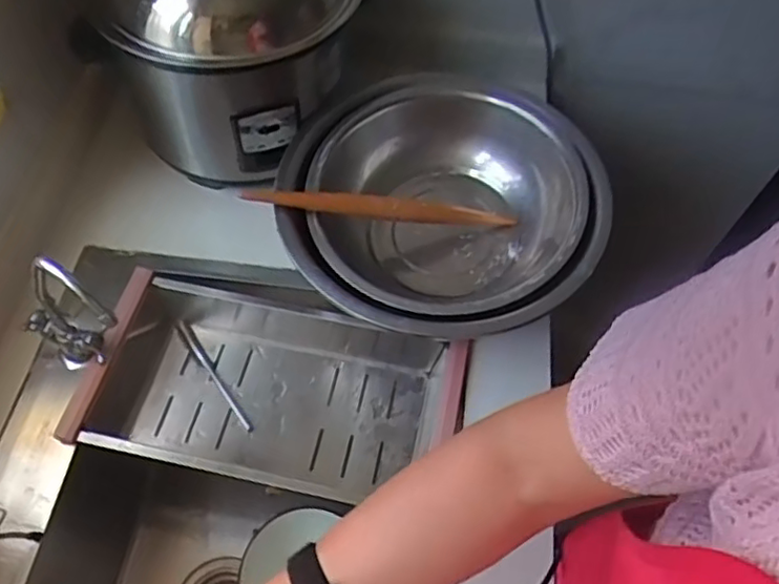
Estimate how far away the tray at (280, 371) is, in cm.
70.7
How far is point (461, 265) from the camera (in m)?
0.662
